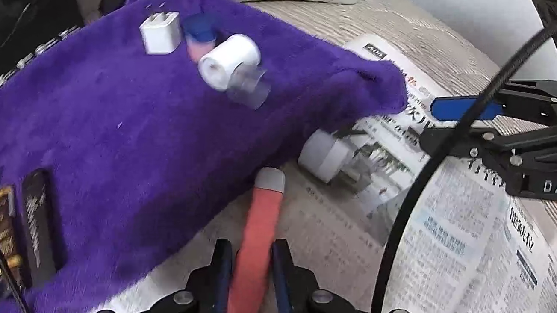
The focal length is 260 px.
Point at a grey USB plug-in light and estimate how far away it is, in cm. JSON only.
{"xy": [325, 155], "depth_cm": 13.2}
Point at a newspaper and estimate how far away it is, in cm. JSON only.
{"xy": [468, 267], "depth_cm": 11.3}
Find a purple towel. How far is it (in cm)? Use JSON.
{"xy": [117, 148], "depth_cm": 15.0}
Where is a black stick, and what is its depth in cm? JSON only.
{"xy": [36, 229], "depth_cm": 11.1}
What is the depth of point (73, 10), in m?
0.201
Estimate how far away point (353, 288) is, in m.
0.118
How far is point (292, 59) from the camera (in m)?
0.172
